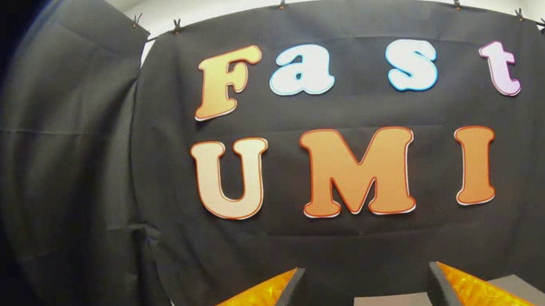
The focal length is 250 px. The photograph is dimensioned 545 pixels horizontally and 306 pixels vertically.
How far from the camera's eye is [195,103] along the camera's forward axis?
1.001 meters

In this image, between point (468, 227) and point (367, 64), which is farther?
point (367, 64)

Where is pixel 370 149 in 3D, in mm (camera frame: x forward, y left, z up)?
(759, -308, 14)

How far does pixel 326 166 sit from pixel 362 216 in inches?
8.45

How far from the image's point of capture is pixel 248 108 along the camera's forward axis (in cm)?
91.9

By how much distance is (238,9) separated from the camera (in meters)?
1.074

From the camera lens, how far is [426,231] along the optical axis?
660mm

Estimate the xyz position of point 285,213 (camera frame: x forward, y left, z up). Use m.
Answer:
(0.809, -0.035, -0.225)

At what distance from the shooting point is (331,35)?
874mm

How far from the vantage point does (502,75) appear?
63.7 centimetres

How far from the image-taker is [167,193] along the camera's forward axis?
3.184ft

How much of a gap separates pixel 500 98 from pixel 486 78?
0.109m

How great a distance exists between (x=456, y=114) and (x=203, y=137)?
0.935 m

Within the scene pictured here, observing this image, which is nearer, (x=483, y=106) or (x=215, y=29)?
(x=483, y=106)

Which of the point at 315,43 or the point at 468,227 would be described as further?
the point at 315,43

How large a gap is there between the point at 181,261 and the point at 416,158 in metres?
1.010

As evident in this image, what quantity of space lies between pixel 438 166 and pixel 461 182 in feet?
0.342

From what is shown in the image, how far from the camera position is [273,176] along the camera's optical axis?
2.762 feet

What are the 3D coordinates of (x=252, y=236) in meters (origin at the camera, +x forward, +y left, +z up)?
(0.833, 0.086, -0.322)

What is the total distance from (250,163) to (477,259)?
88.5cm

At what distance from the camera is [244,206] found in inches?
33.75
